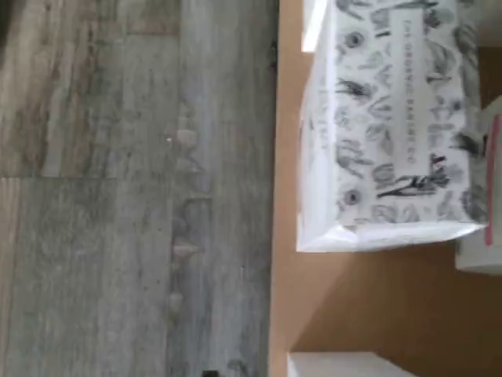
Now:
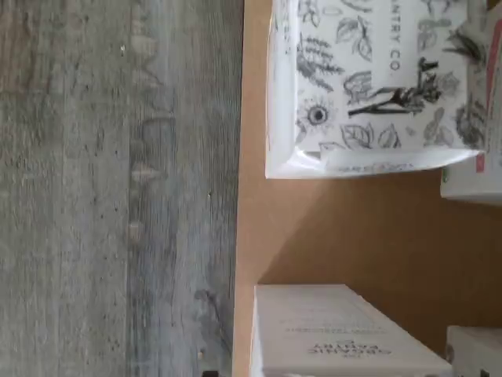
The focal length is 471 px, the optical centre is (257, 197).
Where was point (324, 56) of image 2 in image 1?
[356, 152]
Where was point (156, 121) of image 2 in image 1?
[196, 201]
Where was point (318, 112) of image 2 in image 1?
[352, 195]
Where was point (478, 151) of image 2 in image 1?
[481, 226]
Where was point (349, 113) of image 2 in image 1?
[377, 195]
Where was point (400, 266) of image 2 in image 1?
[424, 334]
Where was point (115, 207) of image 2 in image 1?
[157, 280]
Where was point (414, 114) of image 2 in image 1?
[429, 196]
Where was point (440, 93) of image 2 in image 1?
[448, 179]
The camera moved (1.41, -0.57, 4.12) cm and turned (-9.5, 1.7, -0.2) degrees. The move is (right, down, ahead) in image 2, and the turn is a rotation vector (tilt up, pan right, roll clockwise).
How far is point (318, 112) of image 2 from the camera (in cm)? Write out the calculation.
Same point in image 1: (352, 195)
Lens distortion: small
Without the rotation = (352, 195) rotated by (9.5, -1.7, 0.2) degrees = (339, 117)
Shift in x = 339 - 318 = 21 px
Pixels from centre = 339 - 257 = 82 px
Depth = (focal length * move right - pixels from centre * move ahead) / shift = (471 * 1.41 - 82 * 4.12) / 21 = (664.11 - 337.84) / 21 = 326.27 / 21 = 15.5 cm
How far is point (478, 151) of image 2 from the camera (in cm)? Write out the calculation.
Same point in image 1: (481, 226)
Lens distortion: small
Without the rotation = (481, 226) rotated by (9.5, -1.7, 0.2) degrees = (465, 149)
Shift in x = 465 - 478 = -13 px
Pixels from centre = 465 - 257 = 208 px
Depth = (focal length * move right - pixels from centre * move ahead) / shift = (471 * 1.41 - 208 * 4.12) / (-13) = (664.11 - 856.96) / (-13) = -192.85 / (-13) = 14.8 cm
